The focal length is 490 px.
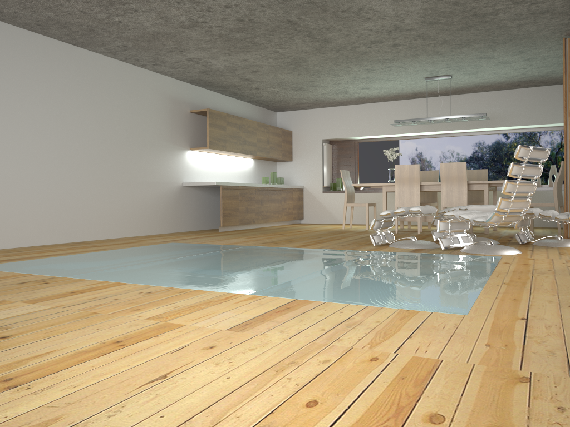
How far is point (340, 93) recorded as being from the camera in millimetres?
9038

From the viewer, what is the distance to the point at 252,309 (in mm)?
2292

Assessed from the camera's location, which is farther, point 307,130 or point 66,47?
point 307,130

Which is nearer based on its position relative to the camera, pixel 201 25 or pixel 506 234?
pixel 201 25

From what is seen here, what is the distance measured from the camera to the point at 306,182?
417 inches

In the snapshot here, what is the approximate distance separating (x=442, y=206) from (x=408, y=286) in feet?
14.6

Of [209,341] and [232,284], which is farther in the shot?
[232,284]

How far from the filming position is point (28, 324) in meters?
2.03

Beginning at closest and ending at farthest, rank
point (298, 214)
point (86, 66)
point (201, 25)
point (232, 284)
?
point (232, 284), point (201, 25), point (86, 66), point (298, 214)

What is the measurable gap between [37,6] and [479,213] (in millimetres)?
4792

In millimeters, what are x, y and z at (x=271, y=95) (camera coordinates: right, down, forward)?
(-254, -1917, 9190)

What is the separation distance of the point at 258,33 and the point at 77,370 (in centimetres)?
492

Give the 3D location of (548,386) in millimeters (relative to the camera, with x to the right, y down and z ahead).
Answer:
(708, 507, 1328)

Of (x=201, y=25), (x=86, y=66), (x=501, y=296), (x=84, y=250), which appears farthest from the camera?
(x=86, y=66)

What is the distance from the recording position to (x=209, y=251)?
192 inches

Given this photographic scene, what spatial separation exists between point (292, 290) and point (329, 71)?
5.34 meters

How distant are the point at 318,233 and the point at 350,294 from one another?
4845 mm

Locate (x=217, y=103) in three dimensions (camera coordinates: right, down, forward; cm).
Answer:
(-122, -171, 889)

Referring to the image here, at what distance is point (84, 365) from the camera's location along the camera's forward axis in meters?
1.53

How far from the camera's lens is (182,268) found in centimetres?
370

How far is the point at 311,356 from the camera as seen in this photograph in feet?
5.26

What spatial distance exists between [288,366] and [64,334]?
0.92 metres

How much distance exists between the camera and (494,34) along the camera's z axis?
5843 mm
